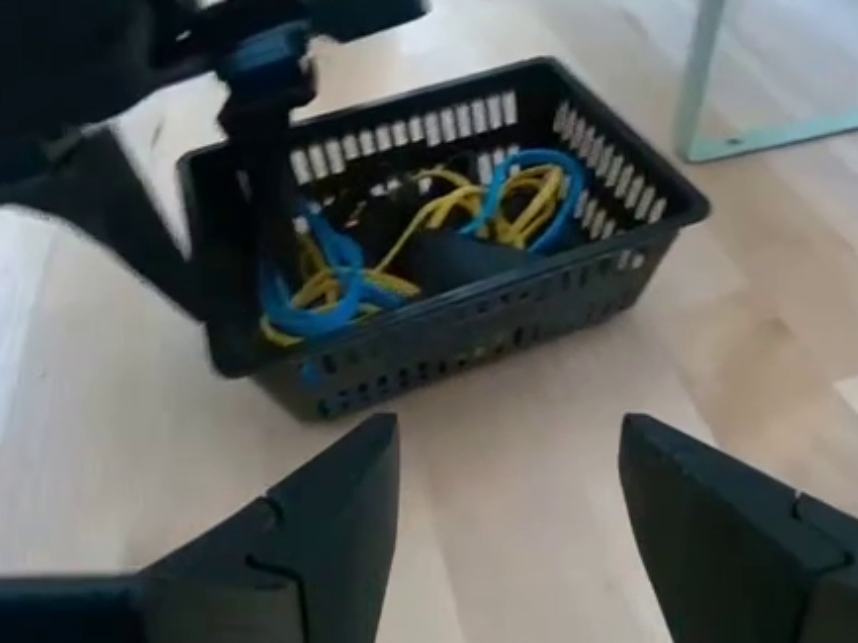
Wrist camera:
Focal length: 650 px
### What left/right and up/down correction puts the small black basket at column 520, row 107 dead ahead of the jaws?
Right 1.5 cm, up 5.0 cm.

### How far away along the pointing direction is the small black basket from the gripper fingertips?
Roughly 18.7 cm.

